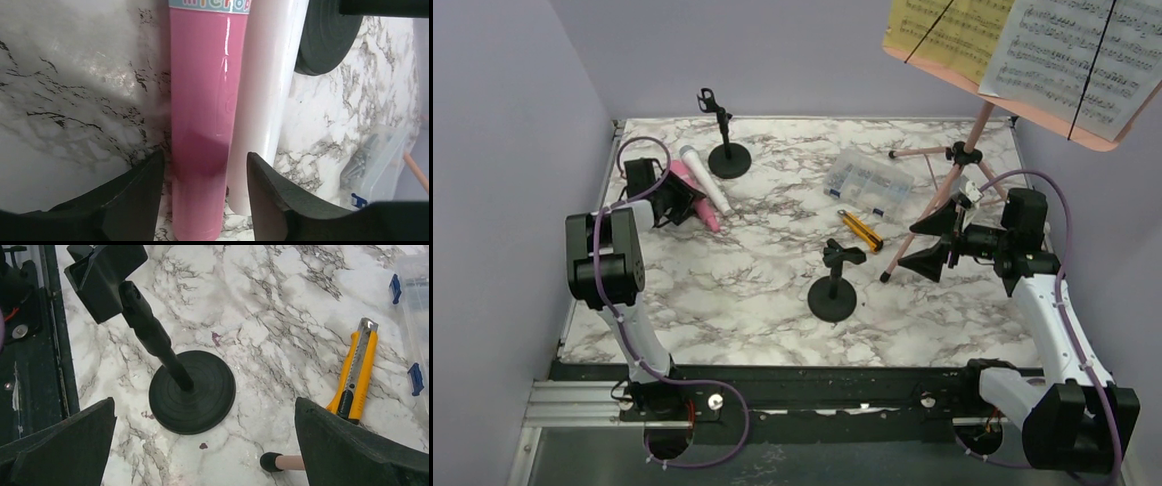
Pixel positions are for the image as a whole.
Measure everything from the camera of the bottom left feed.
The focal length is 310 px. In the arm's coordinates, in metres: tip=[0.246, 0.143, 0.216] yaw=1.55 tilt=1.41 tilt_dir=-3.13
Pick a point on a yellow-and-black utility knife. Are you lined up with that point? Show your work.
Yellow-and-black utility knife: pixel (356, 371)
Going straight down, the gripper lands at: (250, 482)
Offset right in the image ≈ 0.127 m
Offset up in the image ≈ 0.107 m
Image right, in the arm's axes = (cos(yaw), sin(yaw)) = (cos(1.55), sin(1.55)) = (0.021, 1.000)
Image up, in the arm's axes = (-sin(yaw), cos(yaw)) = (-1.000, 0.021)
Move = offset right · image right + offset up · image up = 0.127 · (0.021, 1.000) + 0.107 · (-1.000, 0.021) = (-0.104, 0.129) m
Target = tip + move = (0.246, 0.143) + (-0.104, 0.129) = (0.142, 0.272) m
Distance to move = √((-0.104)² + 0.129²) = 0.166 m
Lined up (within 0.02 m)? 0.166 ≥ 0.02, so no
